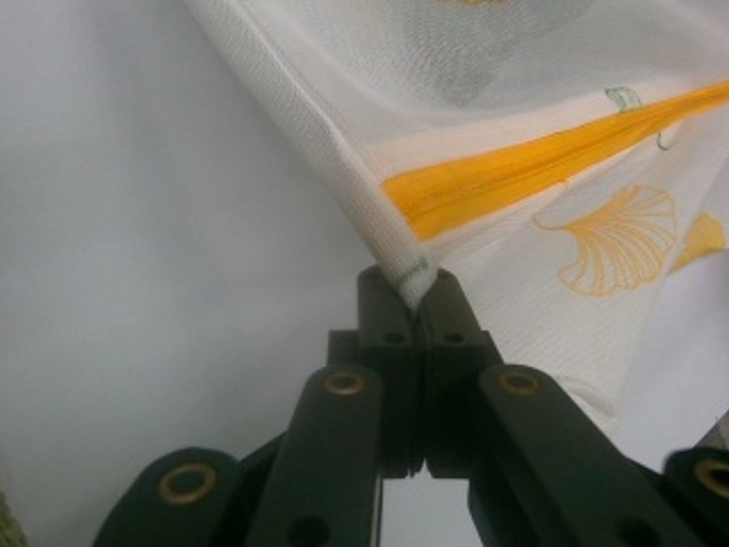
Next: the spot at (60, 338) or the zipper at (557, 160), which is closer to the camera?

the spot at (60, 338)

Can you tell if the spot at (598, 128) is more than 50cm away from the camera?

no

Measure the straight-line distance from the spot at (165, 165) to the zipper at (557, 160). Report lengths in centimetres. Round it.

around 14cm

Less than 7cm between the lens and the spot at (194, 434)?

no

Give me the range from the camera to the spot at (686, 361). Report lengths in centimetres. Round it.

around 30cm

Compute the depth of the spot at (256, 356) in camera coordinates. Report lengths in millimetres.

around 168mm

